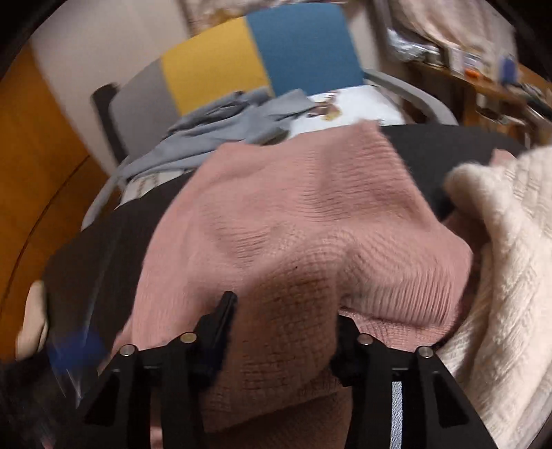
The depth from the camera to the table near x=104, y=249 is 33 centimetres.
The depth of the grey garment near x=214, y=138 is 58 centimetres.
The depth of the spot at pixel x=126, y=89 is 60 centimetres.
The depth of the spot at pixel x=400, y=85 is 42 centimetres.
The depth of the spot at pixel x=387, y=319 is 10 centimetres.
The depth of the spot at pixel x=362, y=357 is 7 centimetres.
